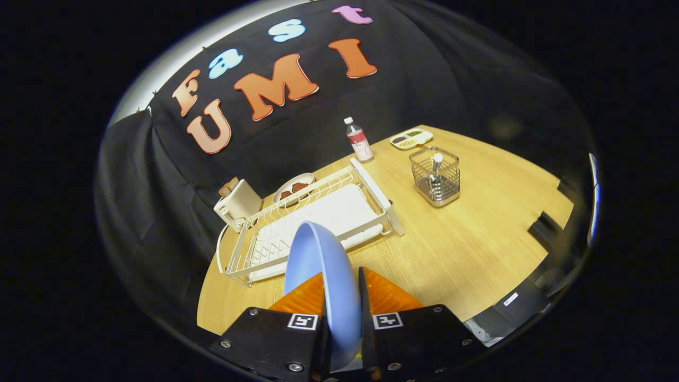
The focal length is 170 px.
nearer the camera? the divided white tray seen at (x=411, y=138) or the wooden table seen at (x=477, y=249)

wooden table

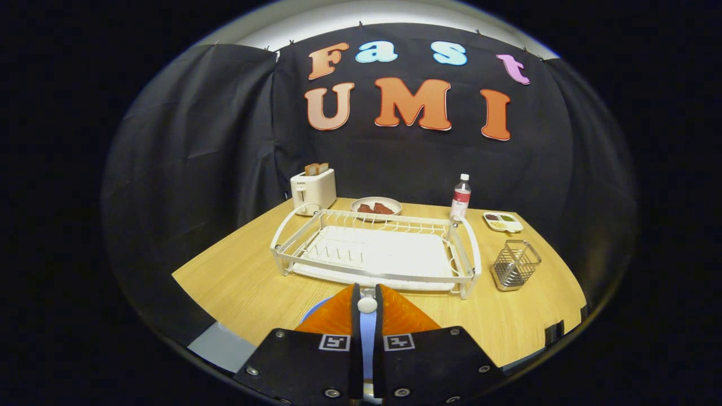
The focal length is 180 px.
nearer the camera? point (x=364, y=240) or point (x=439, y=182)

point (x=364, y=240)

